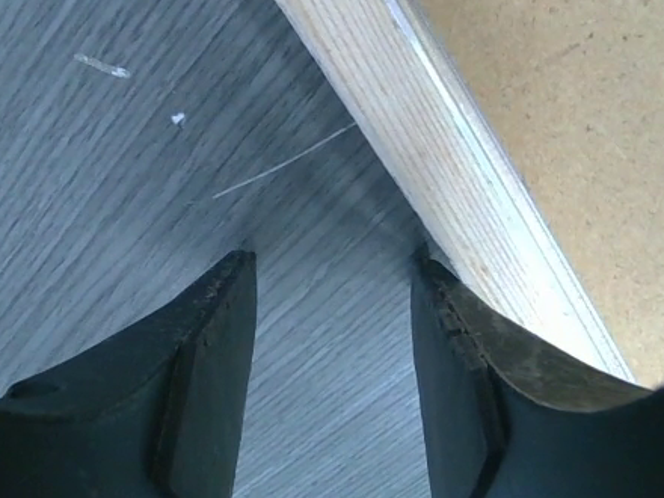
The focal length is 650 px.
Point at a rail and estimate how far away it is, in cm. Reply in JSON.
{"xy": [382, 80], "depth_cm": 11.8}
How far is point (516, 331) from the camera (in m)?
0.10
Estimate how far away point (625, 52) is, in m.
0.12
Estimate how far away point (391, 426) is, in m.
0.18
